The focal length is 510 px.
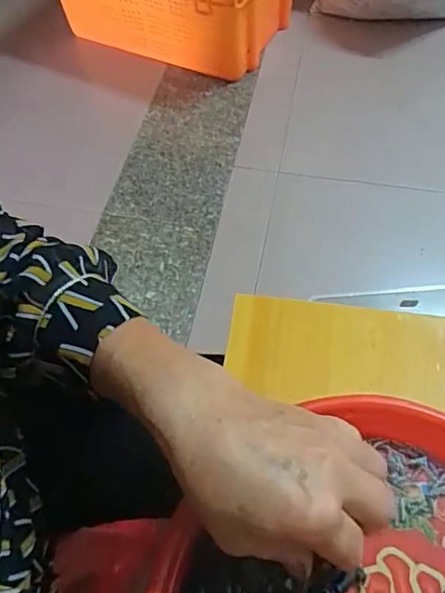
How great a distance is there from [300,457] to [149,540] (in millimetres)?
589

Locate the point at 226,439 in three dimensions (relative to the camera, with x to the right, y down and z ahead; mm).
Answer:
(2, 66, 257)

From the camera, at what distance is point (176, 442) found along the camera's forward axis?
0.857 ft

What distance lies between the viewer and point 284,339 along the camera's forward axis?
395mm

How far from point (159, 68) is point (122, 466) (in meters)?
1.147

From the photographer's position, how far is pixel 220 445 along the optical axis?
10.04 inches

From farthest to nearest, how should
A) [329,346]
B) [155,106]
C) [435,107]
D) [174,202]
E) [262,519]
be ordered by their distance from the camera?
[435,107] → [155,106] → [174,202] → [329,346] → [262,519]

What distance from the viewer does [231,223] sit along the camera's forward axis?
1.206 meters

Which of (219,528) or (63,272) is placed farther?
(63,272)

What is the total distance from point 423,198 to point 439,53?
0.714 meters

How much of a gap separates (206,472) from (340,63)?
143.4cm

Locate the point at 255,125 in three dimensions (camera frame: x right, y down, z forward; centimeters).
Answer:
(12.1, -62.4, 176.7)

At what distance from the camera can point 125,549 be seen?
2.297 ft

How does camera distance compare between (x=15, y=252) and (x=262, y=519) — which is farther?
(x=15, y=252)

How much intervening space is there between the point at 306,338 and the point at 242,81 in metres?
1.008

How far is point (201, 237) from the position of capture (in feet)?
3.373

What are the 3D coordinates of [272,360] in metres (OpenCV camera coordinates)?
(0.038, 0.046, 0.400)

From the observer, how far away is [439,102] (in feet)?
5.302

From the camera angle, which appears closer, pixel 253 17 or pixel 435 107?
pixel 253 17

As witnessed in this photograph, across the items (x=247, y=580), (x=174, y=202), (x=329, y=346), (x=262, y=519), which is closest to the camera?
(x=262, y=519)

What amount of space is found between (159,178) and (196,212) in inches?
5.05

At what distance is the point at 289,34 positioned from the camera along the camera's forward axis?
54.74 inches

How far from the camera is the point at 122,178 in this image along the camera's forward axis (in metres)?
1.109
